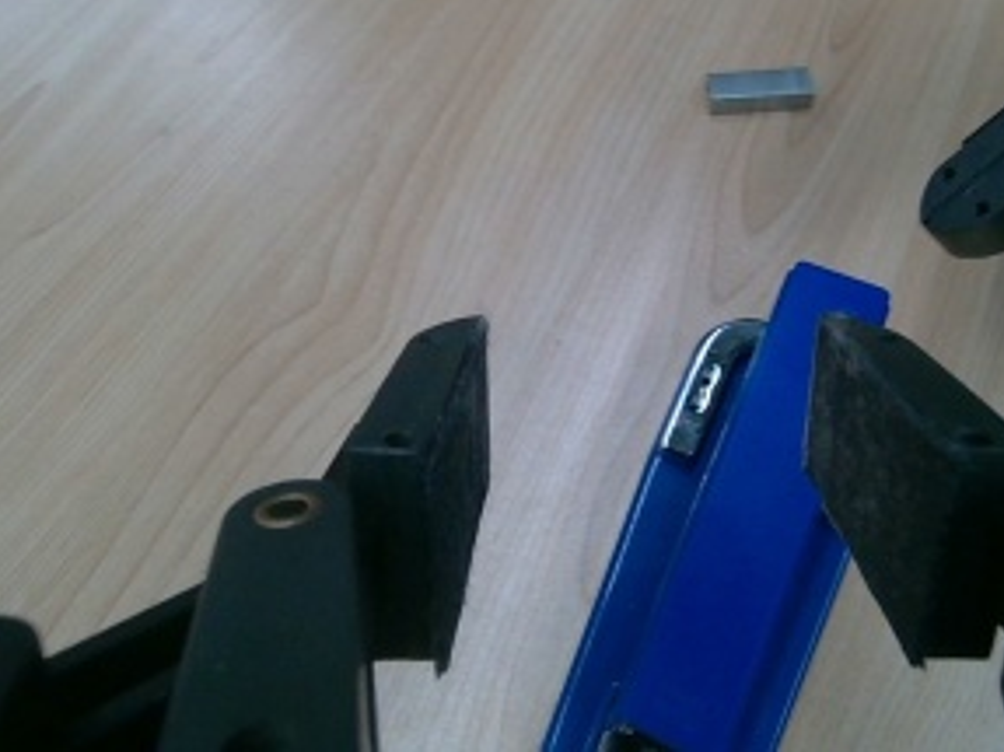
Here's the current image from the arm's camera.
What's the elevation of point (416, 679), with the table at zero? approximately 0.0 cm
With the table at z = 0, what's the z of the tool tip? approximately 10.4 cm
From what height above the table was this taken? approximately 20.9 cm
